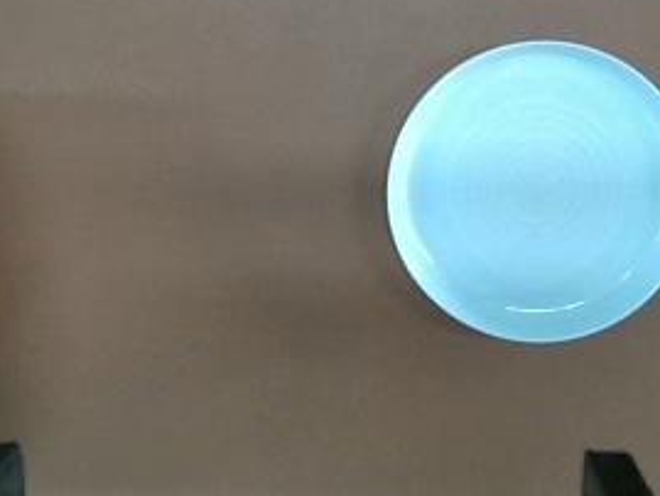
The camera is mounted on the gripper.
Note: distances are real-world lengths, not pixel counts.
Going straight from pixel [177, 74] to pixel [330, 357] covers 8 in.
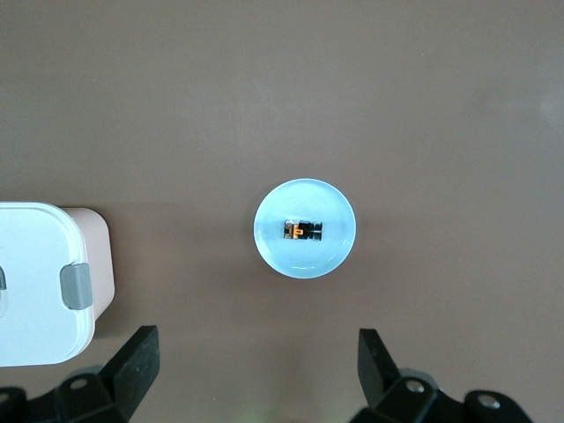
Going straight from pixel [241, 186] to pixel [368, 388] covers 20 in.
